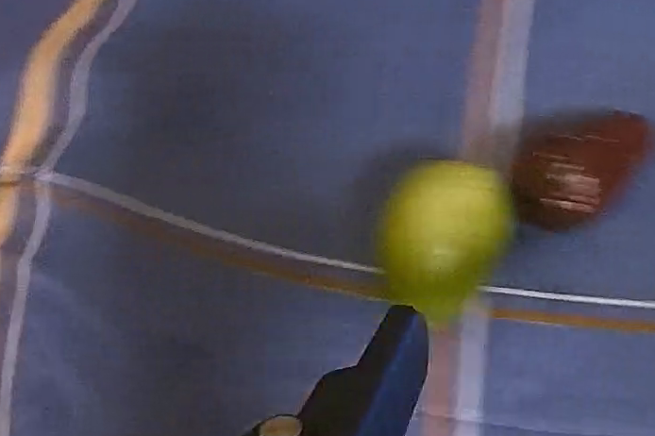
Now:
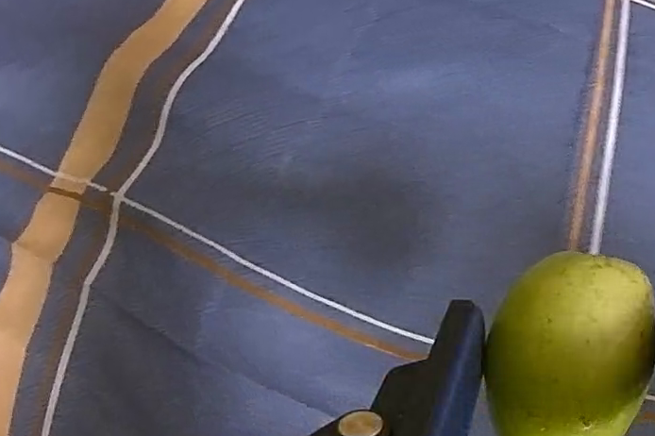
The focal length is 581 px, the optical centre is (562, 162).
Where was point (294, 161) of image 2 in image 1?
[193, 101]
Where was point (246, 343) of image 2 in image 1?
[156, 289]
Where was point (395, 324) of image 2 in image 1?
[289, 245]
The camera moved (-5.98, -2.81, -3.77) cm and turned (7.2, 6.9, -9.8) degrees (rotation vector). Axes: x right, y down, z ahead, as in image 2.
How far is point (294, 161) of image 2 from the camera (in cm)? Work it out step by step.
In image 1: (193, 101)
Lens distortion: too large to triangulate
Depth by eye ≈ 22.7 cm
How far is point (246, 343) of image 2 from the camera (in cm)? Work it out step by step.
In image 1: (156, 289)
Lens distortion: too large to triangulate
Depth by eye ≈ 18.5 cm
